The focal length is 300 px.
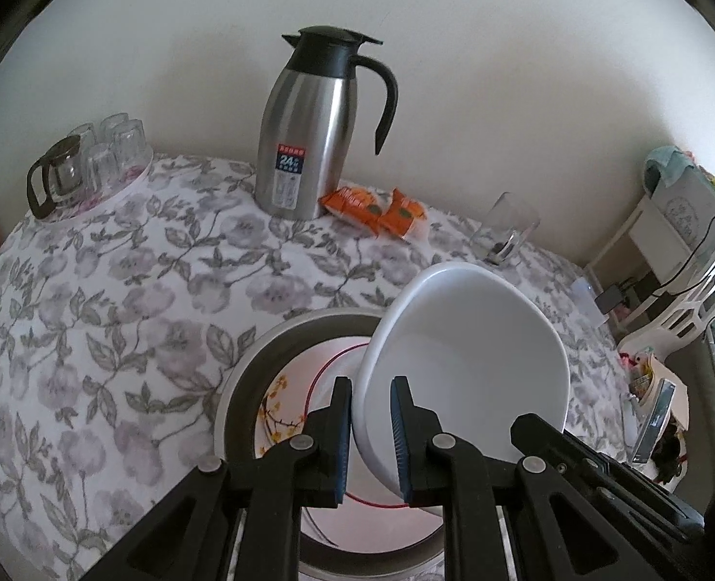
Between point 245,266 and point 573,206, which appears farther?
point 573,206

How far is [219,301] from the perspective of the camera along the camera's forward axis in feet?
1.006

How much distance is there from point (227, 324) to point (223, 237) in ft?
0.446

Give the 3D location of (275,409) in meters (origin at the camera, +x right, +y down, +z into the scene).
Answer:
(-0.064, 0.091, 0.210)

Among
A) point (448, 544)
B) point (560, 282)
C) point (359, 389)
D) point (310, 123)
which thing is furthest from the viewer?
point (560, 282)

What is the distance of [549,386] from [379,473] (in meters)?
0.103

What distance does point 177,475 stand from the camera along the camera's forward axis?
18.6 cm

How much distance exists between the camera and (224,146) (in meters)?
0.489

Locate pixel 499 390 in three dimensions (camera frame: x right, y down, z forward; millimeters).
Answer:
(82, 57, 151)

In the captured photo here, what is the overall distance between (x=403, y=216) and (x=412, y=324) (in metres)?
0.309

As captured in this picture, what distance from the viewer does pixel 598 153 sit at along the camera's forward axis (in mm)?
436

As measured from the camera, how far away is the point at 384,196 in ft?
1.703

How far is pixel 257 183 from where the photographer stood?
1.312 feet

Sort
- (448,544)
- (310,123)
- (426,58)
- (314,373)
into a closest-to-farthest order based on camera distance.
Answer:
(448,544) → (314,373) → (310,123) → (426,58)

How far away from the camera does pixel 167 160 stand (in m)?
0.452

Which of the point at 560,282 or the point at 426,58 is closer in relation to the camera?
the point at 426,58

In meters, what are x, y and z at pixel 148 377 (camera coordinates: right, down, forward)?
(-0.207, 0.082, 0.231)

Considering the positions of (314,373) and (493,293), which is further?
(314,373)

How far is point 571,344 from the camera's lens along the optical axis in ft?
1.381

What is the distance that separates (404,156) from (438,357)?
455 millimetres

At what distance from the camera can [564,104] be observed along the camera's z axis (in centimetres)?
38.2

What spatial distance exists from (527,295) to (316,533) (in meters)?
0.480

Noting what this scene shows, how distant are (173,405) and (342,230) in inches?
12.64
